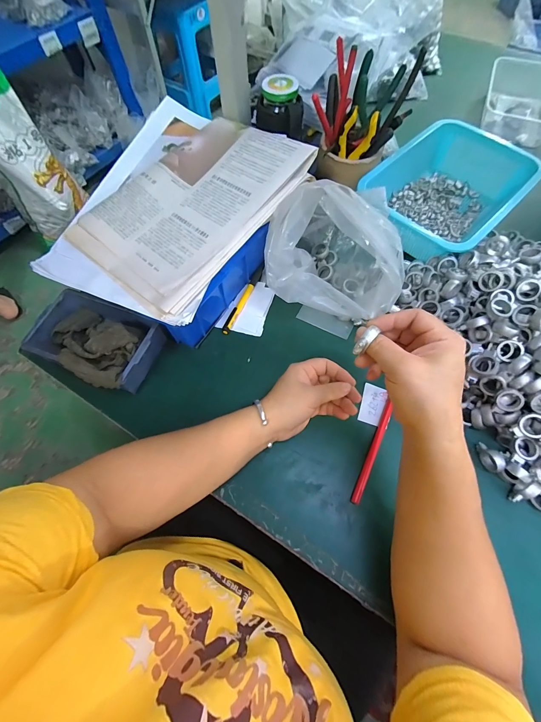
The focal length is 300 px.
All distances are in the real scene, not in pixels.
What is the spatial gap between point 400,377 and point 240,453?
0.183m

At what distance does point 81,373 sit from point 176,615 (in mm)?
272

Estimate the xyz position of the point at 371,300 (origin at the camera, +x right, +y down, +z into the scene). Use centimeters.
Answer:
(13.4, -8.0, 39.8)

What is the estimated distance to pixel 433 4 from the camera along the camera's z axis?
1.920 ft

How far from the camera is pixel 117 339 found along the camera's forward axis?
1.179ft

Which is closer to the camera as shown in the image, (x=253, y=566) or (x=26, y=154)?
(x=253, y=566)

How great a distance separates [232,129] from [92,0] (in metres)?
1.417

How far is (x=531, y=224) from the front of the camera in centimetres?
52.9

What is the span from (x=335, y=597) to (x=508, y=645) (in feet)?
0.727

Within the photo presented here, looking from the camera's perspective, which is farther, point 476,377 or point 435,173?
point 435,173

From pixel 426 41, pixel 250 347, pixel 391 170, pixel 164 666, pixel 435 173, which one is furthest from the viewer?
pixel 426 41

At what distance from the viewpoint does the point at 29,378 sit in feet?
4.135

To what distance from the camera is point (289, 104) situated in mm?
388

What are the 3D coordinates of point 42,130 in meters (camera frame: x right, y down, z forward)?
(-1.039, -1.049, 1.365)

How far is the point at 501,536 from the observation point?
1.111 ft

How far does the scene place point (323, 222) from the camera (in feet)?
1.546

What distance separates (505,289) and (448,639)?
362 mm

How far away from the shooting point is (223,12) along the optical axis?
0.333 m

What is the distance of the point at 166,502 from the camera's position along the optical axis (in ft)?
0.949

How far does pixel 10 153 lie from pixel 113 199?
1.173m

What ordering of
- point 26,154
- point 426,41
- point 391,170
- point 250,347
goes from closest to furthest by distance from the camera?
point 250,347 → point 391,170 → point 426,41 → point 26,154

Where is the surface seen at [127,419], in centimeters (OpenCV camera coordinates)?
(-17.6, 7.2, 36.9)
